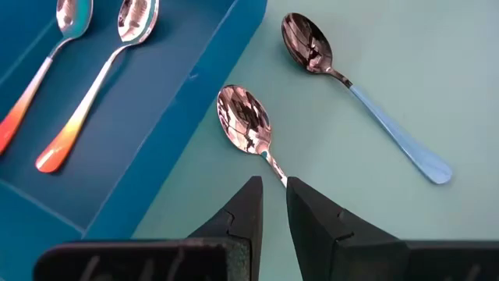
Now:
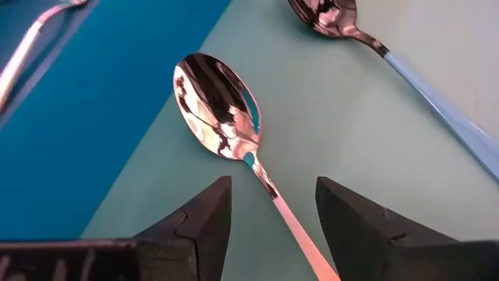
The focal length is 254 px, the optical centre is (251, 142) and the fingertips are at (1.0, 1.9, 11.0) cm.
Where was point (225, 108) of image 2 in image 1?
[251, 121]
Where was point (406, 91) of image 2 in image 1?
[363, 111]
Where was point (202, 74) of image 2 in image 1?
[236, 98]
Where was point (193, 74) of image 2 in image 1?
[230, 98]
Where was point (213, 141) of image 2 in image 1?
[243, 143]
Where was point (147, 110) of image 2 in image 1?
[196, 121]
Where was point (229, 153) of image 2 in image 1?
[253, 150]
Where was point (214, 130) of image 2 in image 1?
[244, 136]
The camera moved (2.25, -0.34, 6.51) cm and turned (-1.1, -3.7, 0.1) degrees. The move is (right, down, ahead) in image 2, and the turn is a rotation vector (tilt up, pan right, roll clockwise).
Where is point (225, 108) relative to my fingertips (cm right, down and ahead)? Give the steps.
Match in image 1: (251, 121)
Lens distortion: small
Corrected for the turn = (251, 121) rotated by (1.1, 3.7, -0.1) degrees = (267, 116)
Disparity in x = 267 - 225 = 42 px
Pixels from centre = 267 - 251 = 16 px
Depth = (focal length * move right - pixels from centre * move ahead) / disparity = (254 * 2.25 - 16 * 6.51) / 42 = (571.5 - 104.16) / 42 = 467.34 / 42 = 11.1 cm
Right of the camera = (x - centre x) * depth / focal length = (225 - 251) * 11.1 / 254 = -1.1 cm
Down from the camera = (y - centre y) * depth / focal length = (108 - 142) * 11.1 / 254 = -1.5 cm
Offset = (right, down, depth) - fingertips = (-1.1, -1.5, 11.1) - (1.0, 1.9, 11.0) = (-2.1, -3.4, 0.1) cm
Would the fingertips close on that exact spot? no
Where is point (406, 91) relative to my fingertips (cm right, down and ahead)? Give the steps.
Match in image 1: (363, 111)
Lens distortion: small
Corrected for the turn = (363, 111) rotated by (1.1, 3.7, -0.1) degrees = (383, 105)
Disparity in x = 383 - 406 = -23 px
Pixels from centre = 383 - 251 = 132 px
Depth = (focal length * move right - pixels from centre * move ahead) / disparity = (254 * 2.25 - 132 * 6.51) / (-23) = (571.5 - 859.32) / (-23) = -287.82 / (-23) = 12.5 cm
Right of the camera = (x - centre x) * depth / focal length = (406 - 251) * 12.5 / 254 = 7.6 cm
Down from the camera = (y - centre y) * depth / focal length = (91 - 142) * 12.5 / 254 = -2.5 cm
Offset = (right, down, depth) - fingertips = (7.6, -2.5, 12.5) - (1.0, 1.9, 11.0) = (6.6, -4.4, 1.5) cm
Would the fingertips close on that exact spot? no
